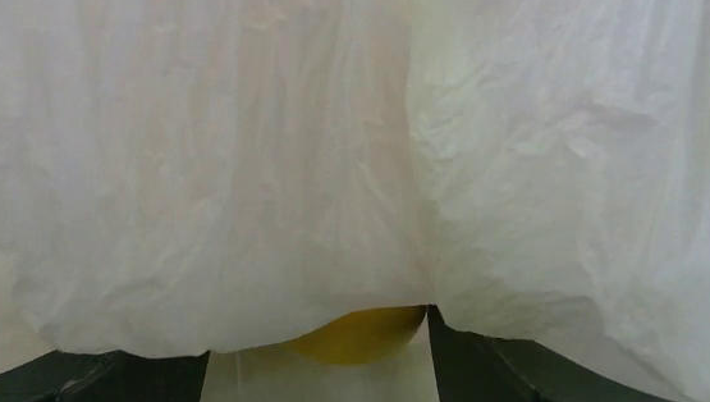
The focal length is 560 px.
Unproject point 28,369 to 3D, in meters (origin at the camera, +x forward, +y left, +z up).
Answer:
(0.083, 0.051, -0.026)

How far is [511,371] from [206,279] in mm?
50

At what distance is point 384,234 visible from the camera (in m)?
0.088

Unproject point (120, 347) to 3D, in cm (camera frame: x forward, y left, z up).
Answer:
(9.2, 4.0, -2.5)

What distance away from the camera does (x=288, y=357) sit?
15.8 cm

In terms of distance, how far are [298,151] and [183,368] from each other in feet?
0.208

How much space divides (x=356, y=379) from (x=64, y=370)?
97mm

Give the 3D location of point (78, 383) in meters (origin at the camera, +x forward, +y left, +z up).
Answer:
(0.076, 0.040, -0.026)

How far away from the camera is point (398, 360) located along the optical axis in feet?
0.554

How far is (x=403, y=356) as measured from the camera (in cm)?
17.0

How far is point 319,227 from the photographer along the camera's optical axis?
0.088 metres

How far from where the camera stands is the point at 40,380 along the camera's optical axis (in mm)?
77

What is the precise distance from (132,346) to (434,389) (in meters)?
0.105

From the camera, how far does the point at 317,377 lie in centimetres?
15.9

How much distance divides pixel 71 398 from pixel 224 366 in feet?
0.275

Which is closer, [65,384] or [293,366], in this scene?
[65,384]

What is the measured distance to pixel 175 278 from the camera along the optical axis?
8.7cm

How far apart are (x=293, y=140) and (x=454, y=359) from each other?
6.0 cm

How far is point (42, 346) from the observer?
0.140m
